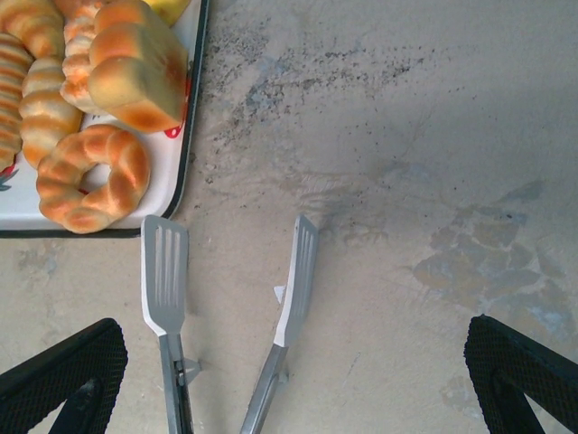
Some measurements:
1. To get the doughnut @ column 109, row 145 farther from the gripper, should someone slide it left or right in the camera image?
left
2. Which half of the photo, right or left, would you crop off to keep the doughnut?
right
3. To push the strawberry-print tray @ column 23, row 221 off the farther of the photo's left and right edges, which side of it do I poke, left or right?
left
